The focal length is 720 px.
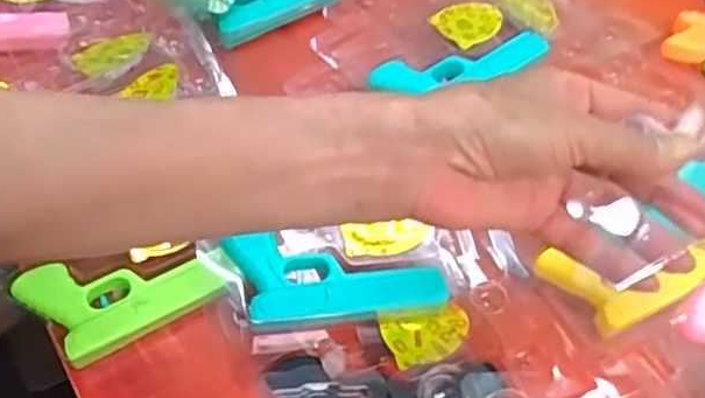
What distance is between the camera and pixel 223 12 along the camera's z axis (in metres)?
0.50

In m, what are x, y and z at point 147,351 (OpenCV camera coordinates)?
(-0.112, 0.084, 0.385)

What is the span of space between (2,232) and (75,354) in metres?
0.10

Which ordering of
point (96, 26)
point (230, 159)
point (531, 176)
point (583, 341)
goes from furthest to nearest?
point (96, 26)
point (583, 341)
point (531, 176)
point (230, 159)

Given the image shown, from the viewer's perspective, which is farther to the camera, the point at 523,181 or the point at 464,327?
the point at 464,327

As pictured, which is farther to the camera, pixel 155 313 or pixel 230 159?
pixel 155 313

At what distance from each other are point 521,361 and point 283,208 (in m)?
0.18

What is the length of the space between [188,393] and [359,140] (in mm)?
176

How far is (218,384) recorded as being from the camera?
1.270 feet

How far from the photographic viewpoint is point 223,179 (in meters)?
0.30

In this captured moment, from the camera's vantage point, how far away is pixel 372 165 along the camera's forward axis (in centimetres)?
30.7

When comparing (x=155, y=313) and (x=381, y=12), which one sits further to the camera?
(x=381, y=12)

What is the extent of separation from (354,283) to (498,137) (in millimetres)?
126

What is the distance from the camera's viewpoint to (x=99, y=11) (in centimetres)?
51.0

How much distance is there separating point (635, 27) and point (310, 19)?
0.26 m

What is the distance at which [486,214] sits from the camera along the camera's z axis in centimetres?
32.6

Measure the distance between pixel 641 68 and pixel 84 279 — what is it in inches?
15.85

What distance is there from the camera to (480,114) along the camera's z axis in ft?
0.99

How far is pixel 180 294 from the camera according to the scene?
15.30 inches

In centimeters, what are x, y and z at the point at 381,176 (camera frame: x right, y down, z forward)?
(1.2, -0.9, 31.0)

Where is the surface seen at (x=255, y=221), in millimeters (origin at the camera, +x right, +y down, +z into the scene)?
(-43, 10, 317)

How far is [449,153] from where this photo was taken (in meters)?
0.30

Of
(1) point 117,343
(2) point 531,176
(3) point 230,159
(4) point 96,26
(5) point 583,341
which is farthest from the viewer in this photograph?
(4) point 96,26
